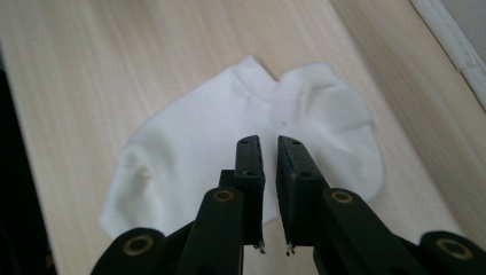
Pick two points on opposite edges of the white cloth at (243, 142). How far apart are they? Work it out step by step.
Physical span ~ 14.4 cm
Edge pixels: (115, 170), (369, 115)
Span in the image = sqrt((369 - 115)**2 + (170 - 115)**2) = 260 px
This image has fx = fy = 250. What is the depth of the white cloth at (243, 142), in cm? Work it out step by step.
Distance = focal length * physical span / span in the image = 250 * 14.4 / 260 = 13.8 cm
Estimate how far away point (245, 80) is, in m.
0.143
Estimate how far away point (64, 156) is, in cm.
15.3
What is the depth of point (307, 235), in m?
0.072
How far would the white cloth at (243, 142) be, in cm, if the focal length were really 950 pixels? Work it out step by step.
Distance = focal length * physical span / span in the image = 950 * 14.4 / 260 = 52.6 cm
